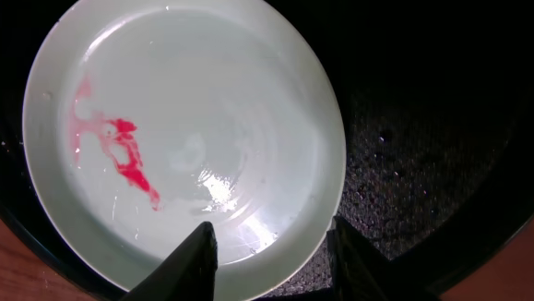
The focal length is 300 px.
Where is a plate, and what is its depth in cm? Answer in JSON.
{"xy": [182, 126], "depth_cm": 16.9}
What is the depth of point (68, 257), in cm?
19.5
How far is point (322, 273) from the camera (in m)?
0.17
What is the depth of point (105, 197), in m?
0.18
